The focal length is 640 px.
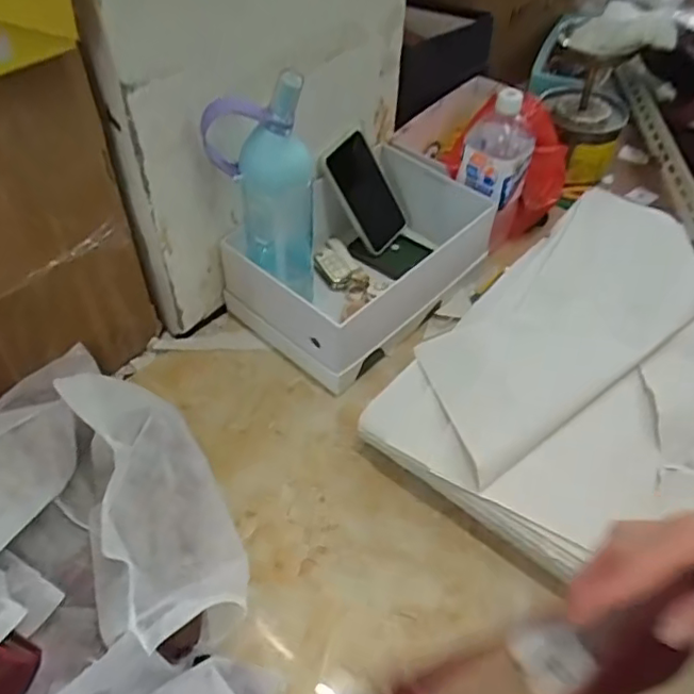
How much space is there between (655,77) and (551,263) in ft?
1.304

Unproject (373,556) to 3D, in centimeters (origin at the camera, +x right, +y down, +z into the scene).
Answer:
(2.6, 20.9, 63.6)

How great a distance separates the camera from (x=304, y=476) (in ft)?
2.224

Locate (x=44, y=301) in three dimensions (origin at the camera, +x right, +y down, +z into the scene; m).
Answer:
(-0.305, -0.046, 0.641)

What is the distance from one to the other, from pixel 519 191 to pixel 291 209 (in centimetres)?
34.8

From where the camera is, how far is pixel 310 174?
2.206 feet

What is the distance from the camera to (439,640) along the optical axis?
22.76 inches

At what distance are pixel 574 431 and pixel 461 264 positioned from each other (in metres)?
0.262

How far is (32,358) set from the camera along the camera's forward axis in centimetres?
66.8

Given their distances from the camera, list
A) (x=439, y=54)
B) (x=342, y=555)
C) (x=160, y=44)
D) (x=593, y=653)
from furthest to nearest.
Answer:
(x=439, y=54) > (x=342, y=555) > (x=160, y=44) > (x=593, y=653)

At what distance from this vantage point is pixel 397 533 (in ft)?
2.144

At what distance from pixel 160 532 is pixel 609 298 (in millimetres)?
565

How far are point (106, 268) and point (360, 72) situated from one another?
357mm

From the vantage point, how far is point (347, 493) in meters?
0.675

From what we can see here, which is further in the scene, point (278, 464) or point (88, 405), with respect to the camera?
point (278, 464)

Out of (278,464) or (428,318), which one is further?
(428,318)

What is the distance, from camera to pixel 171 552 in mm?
557

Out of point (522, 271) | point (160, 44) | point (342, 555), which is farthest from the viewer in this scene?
point (522, 271)

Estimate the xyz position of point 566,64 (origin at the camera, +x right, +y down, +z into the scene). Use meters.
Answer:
(0.346, -0.445, 1.001)

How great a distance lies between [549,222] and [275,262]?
424mm

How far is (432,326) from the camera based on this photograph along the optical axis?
2.708ft

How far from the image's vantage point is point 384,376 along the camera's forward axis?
30.03 inches

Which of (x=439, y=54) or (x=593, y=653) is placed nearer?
(x=593, y=653)
